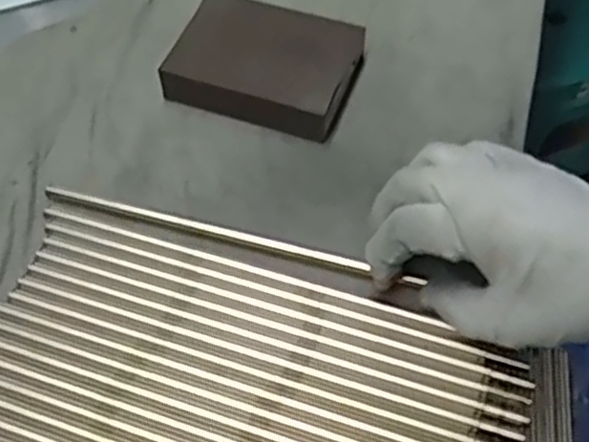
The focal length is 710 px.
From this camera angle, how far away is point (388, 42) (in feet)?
1.39

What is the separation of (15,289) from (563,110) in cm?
91.4

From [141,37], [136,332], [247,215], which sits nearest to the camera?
[136,332]

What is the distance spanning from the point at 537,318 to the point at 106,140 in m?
0.24

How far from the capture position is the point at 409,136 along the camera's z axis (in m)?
0.39

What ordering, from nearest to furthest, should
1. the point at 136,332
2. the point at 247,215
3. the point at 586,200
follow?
the point at 586,200
the point at 136,332
the point at 247,215

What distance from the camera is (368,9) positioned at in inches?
17.43

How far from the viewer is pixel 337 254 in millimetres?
339

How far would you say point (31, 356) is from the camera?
1.036 feet

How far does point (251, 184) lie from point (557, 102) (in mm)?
809

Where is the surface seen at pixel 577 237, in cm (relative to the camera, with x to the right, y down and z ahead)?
(10.6, 0.6, 27.0)

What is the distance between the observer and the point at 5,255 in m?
0.34

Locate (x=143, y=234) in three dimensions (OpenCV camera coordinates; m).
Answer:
(-0.075, 0.007, 0.350)

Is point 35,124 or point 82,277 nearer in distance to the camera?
point 82,277

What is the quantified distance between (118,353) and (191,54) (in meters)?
0.17

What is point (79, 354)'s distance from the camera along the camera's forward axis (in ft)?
1.04

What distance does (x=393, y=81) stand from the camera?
40.5 cm

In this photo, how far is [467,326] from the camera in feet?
1.00

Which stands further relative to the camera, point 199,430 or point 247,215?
point 247,215

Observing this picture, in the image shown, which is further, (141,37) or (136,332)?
(141,37)

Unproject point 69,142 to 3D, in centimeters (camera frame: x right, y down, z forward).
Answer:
(-12.4, -4.3, 38.3)

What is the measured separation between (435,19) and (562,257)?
215 mm

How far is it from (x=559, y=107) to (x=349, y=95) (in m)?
0.75
